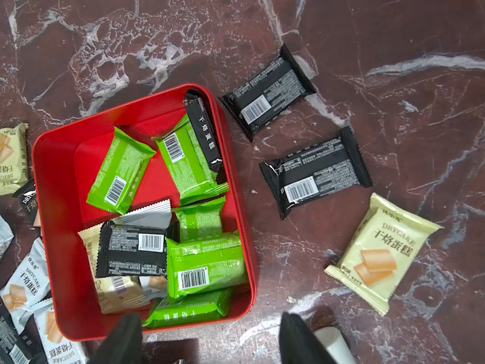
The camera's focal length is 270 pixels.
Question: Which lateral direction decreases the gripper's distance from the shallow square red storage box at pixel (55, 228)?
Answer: Left

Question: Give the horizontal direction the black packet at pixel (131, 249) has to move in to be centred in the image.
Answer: Right

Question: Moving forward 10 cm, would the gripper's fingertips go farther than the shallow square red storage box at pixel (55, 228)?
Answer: No

